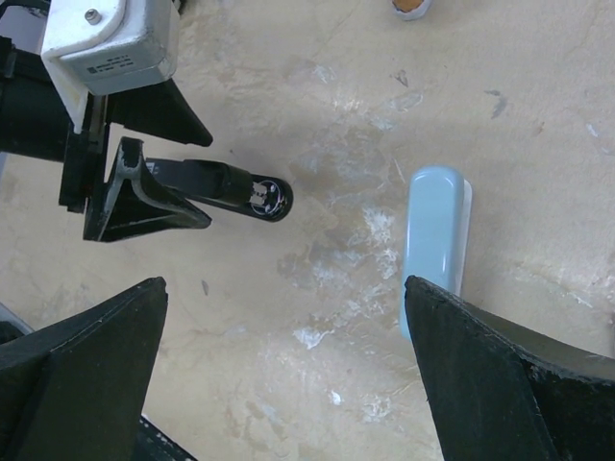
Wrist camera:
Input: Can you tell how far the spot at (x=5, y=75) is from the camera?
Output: Around 20.0 cm.
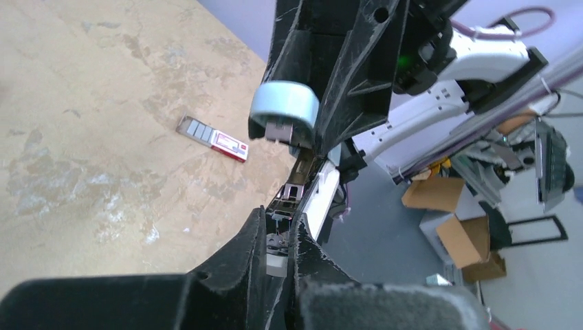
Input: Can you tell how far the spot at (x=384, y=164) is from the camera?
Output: Around 89.8 cm.
